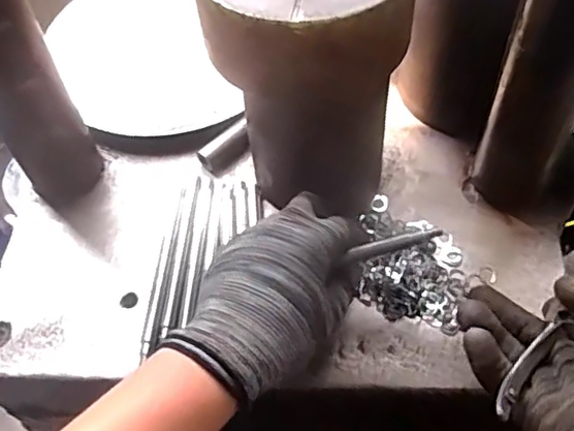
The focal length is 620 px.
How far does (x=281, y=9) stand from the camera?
353 mm

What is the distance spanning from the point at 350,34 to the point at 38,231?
330 millimetres

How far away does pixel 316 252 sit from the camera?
0.410 meters

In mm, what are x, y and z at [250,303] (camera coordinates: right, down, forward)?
(-22, 54, 395)

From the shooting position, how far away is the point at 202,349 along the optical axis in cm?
37.9

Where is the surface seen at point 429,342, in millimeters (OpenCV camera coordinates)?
(107, 93, 465)

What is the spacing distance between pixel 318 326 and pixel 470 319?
95mm

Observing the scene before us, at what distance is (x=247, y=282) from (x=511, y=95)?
0.768 ft

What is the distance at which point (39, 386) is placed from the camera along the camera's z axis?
21.11 inches

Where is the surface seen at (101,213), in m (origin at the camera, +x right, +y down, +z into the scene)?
(-0.163, -0.003, 0.556)

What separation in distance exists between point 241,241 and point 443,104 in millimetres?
251

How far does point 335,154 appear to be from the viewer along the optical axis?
48.3 centimetres

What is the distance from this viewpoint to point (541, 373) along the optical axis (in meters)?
0.371

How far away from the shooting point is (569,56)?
40.0 cm

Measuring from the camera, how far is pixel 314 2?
1.167 feet

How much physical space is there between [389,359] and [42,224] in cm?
31.4

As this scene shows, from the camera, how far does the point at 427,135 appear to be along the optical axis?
57.6cm

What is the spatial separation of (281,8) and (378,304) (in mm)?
242
